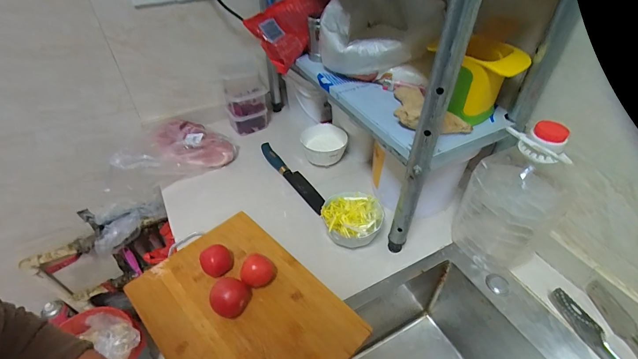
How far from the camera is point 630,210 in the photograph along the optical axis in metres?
0.481

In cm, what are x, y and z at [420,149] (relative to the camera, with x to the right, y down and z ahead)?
(13.9, -4.1, 45.3)

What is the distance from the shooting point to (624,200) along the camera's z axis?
1.583 feet

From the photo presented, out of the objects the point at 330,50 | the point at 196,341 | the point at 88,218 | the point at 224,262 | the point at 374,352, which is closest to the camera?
the point at 196,341

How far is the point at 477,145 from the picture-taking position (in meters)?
0.523

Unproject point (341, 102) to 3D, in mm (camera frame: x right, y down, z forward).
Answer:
(41, -141, 607)

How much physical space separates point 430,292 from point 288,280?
0.302 m

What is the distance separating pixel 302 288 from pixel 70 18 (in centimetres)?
73.0

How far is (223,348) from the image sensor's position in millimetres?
479

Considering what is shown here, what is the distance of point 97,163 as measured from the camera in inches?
34.40

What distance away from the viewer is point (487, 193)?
0.527 meters

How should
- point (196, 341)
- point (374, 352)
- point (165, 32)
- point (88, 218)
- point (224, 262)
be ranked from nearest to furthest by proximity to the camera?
1. point (196, 341)
2. point (224, 262)
3. point (374, 352)
4. point (165, 32)
5. point (88, 218)

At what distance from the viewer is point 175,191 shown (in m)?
0.772

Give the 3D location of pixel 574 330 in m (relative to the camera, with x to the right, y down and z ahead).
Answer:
(0.397, 0.234, 0.515)

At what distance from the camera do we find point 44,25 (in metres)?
0.685

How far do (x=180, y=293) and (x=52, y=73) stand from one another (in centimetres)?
60.0

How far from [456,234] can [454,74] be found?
1.231 ft

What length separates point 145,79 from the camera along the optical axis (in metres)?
0.829

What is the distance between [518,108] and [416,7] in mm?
237

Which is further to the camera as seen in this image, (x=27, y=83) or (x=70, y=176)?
(x=70, y=176)

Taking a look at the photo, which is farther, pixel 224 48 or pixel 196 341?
pixel 224 48

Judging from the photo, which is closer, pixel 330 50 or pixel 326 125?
pixel 330 50

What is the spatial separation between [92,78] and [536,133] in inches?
35.93
